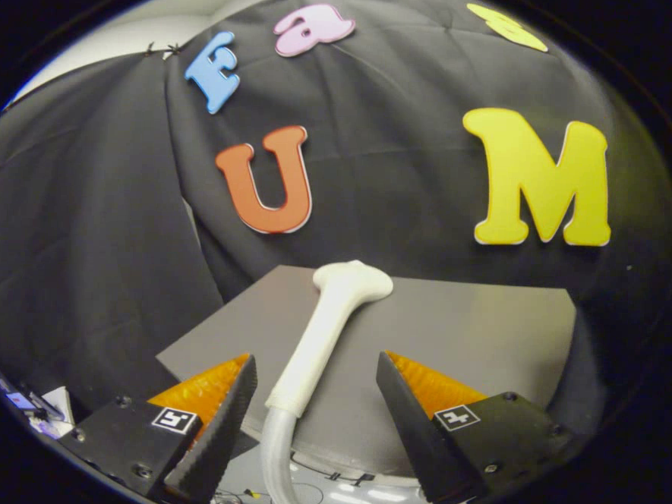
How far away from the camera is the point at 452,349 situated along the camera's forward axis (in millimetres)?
198

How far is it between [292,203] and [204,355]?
46.7cm

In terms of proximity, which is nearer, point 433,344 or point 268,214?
point 433,344

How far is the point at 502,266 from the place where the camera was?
460mm

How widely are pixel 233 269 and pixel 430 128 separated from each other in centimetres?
74.6

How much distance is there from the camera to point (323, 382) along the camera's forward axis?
0.614 ft

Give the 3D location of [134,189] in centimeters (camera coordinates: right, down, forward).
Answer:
(-54.3, -20.7, 47.5)

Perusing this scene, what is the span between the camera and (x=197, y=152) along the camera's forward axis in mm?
561

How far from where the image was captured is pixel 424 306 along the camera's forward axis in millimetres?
270

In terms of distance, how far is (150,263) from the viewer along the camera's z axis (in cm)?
54.1

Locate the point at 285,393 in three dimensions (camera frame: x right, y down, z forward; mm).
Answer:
(-38, 126, 157)

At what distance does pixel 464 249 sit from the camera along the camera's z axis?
491 millimetres

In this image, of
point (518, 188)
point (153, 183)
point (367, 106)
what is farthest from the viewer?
point (153, 183)

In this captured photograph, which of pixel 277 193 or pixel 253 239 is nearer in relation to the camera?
pixel 277 193

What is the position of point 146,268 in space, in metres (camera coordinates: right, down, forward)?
(-0.525, 0.046, 0.530)

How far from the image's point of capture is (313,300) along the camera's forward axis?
0.311m

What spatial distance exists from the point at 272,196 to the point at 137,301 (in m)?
0.515

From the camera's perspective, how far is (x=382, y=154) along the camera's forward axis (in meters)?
0.471

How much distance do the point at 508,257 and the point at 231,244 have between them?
0.738m

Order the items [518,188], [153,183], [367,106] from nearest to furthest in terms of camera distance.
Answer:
[518,188], [367,106], [153,183]

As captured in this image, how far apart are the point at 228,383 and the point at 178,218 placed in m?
0.680

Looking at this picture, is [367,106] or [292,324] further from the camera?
[367,106]

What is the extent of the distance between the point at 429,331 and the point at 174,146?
802 millimetres
